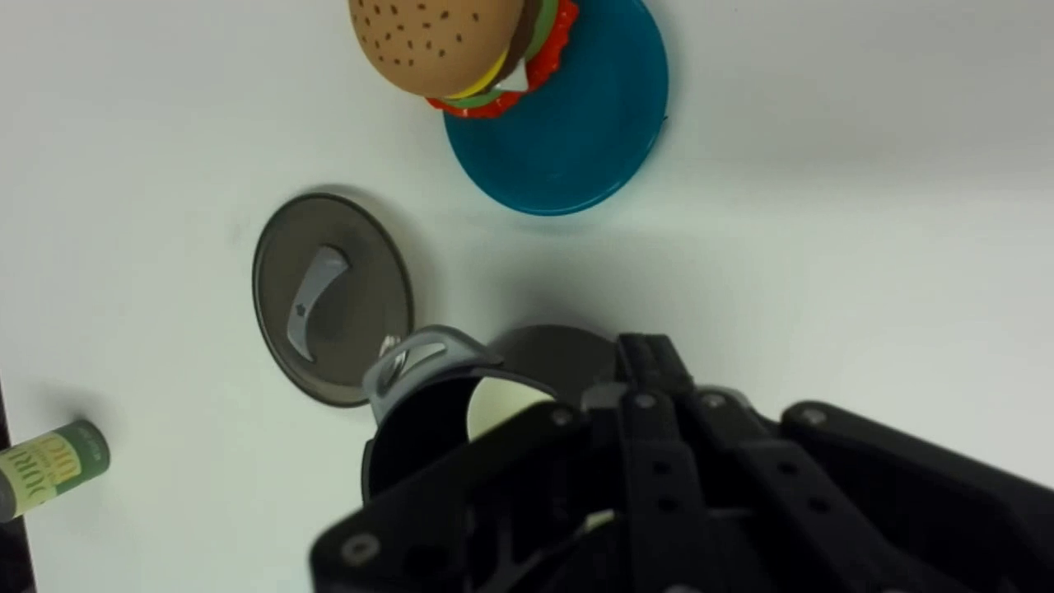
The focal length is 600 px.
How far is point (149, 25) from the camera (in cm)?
32.2
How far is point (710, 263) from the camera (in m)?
0.25
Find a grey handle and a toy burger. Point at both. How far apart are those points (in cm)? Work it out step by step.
Grey handle: pixel (327, 266), depth ~ 31.0 cm
Toy burger: pixel (466, 52), depth ~ 19.7 cm
Offset in the image plane ~ 10.5 cm
Depth offset = 31.0 - 19.7 = 11.3 cm
Distance = sqrt(offset in the image plane**2 + depth offset**2) = sqrt(10.5**2 + 11.3**2) = 15.4 cm
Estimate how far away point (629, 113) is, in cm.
23.8
